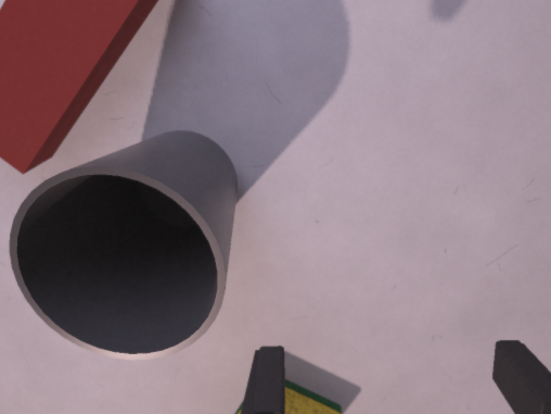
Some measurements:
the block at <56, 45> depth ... 23.5 cm.
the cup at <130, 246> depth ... 26.4 cm.
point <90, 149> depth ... 28.5 cm.
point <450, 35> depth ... 24.3 cm.
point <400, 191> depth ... 27.6 cm.
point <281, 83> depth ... 26.0 cm.
